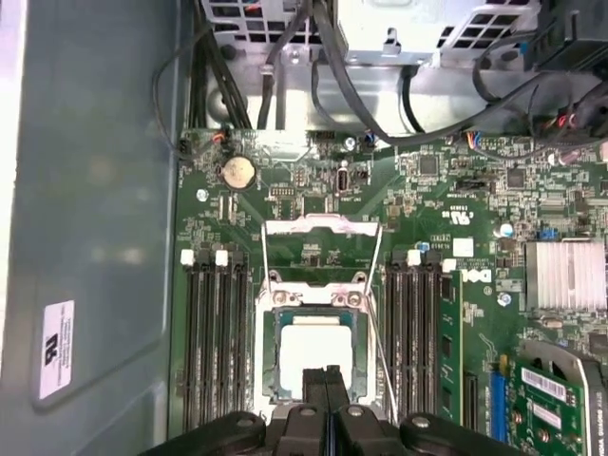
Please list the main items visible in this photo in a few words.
Circuit board, processor, memory slots, coin battery, cables, heatsink, metal case, black gripper
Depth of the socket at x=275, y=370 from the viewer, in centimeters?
23.2
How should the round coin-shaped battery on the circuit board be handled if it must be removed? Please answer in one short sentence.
Release it gently from its holder without using metal tools that could short its terminals.
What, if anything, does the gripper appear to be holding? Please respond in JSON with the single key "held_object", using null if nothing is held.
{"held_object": null}
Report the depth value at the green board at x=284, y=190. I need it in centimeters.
24.3
